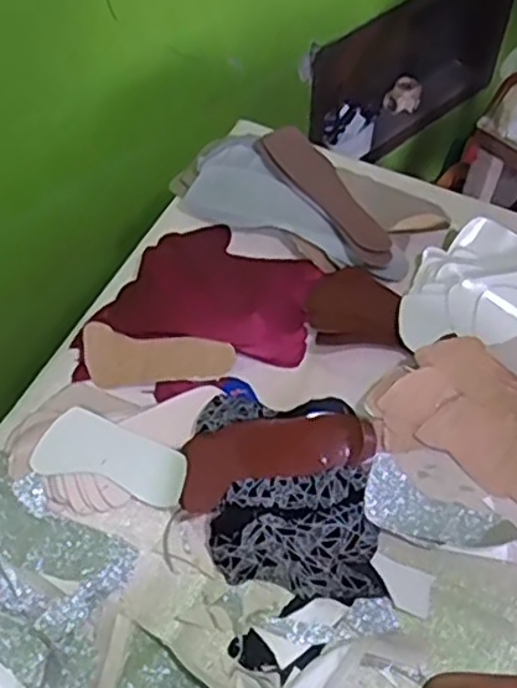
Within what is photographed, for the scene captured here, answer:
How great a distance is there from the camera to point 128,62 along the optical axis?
109.4cm

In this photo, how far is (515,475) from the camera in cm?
75.8

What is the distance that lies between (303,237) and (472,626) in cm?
47.9

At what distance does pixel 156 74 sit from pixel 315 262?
453mm

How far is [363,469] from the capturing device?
74.9 cm

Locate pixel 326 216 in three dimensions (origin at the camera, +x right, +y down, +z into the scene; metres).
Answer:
(0.084, -0.157, 0.930)

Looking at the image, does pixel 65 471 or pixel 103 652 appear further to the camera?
pixel 65 471

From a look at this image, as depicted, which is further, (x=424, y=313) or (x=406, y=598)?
(x=424, y=313)

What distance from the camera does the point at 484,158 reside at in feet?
4.425

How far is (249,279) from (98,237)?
0.524 metres

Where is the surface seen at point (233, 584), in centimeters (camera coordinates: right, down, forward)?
(-2.3, 22.7, 70.6)

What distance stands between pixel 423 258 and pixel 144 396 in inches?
14.78

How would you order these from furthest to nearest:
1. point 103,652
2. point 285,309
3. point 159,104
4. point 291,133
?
point 159,104 → point 291,133 → point 285,309 → point 103,652

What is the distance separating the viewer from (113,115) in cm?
115.2

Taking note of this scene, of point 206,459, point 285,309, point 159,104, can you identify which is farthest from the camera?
point 159,104

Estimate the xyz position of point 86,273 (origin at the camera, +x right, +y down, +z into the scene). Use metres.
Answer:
(-0.313, -0.128, 1.388)

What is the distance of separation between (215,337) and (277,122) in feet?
2.219

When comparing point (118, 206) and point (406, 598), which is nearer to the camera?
point (406, 598)

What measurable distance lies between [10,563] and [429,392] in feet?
1.481

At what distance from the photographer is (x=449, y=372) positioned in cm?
79.6

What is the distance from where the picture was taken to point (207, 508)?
2.413ft

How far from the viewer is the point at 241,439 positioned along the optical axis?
2.467 feet

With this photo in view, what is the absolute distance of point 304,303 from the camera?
0.882 m
